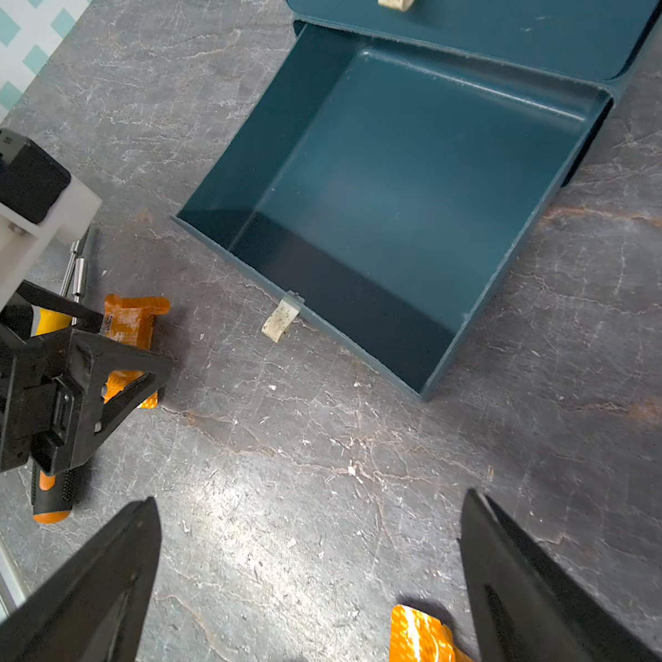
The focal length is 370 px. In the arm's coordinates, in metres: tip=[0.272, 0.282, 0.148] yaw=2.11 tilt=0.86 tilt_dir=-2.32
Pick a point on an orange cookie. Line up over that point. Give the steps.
Orange cookie: at (418, 633)
Spot straight below the gripper: (376, 496)
Offset right in the image ≈ 0.019 m
Offset up in the image ≈ -0.057 m
Image right, in the arm's axes = (cos(yaw), sin(yaw)) = (cos(2.11), sin(2.11)) = (-0.513, 0.858)
Image up, in the arm's axes = (-sin(yaw), cos(yaw)) = (-0.858, -0.513)
Move = offset right × image right + offset up × image up = 0.019 × (-0.513, 0.858) + (-0.057) × (-0.858, -0.513) = (0.039, 0.046) m
New position = tip + move = (0.272, 0.282) + (0.039, 0.046) = (0.311, 0.328) m
Length of the move = √(0.039² + 0.046²) = 0.060 m
Lined up already (within 0.02 m)? 0.060 ≥ 0.02, so no
